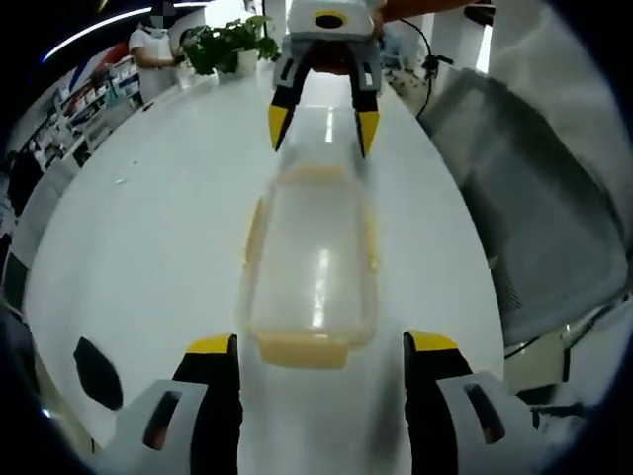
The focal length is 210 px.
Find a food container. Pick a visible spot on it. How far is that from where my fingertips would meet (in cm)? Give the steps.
Where the fingertips would meet: pixel (317, 319), depth ≈ 12.4 cm
Food container: pixel (309, 299), depth ≈ 16.5 cm
Ahead = object depth − fingertip depth = 16.5 − 12.4 = 4.1 cm
Right of the fingertips ≈ -0.7 cm
Down from the fingertips ≈ -0.1 cm
Total distance = √(ahead² + right² + down²) = √(4.1² + (-0.7)² + (-0.1)²) = 4.2 cm
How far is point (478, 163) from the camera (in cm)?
25.2
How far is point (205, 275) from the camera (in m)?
0.17
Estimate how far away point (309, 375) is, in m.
0.13
